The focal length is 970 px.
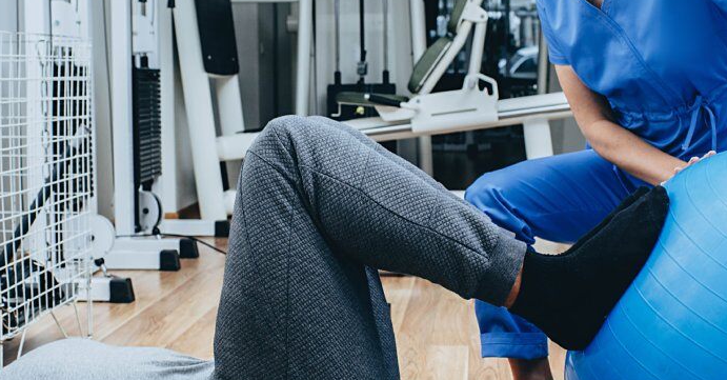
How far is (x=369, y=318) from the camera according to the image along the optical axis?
1.17m

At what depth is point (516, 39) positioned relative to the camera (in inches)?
325

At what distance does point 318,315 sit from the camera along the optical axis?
3.60ft

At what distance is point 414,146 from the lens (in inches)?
261

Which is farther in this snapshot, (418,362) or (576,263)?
(418,362)

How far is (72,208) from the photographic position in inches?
97.1

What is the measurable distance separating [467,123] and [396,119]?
29cm

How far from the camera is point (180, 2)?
3953 mm

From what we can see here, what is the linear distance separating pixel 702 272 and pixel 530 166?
1.65 ft

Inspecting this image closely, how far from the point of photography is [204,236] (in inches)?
153

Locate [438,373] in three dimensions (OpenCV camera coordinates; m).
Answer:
(0.15, 0.38, 2.03)

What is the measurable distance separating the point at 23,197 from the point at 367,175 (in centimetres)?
165

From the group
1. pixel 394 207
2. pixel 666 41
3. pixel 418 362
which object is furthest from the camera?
pixel 418 362

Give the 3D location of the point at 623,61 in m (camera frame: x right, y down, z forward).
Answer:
(0.39, -0.19, 1.47)

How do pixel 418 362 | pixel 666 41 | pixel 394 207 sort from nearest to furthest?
pixel 394 207 < pixel 666 41 < pixel 418 362

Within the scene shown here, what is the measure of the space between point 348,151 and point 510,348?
572 millimetres

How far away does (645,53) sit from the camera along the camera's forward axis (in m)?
1.44

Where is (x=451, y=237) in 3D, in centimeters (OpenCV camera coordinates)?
(10, 5, 109)

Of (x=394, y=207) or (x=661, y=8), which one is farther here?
(x=661, y=8)

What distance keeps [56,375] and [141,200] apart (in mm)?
2260

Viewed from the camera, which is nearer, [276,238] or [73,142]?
[276,238]

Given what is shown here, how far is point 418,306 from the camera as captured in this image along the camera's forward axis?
2.66 m

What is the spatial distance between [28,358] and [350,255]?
1.46 ft
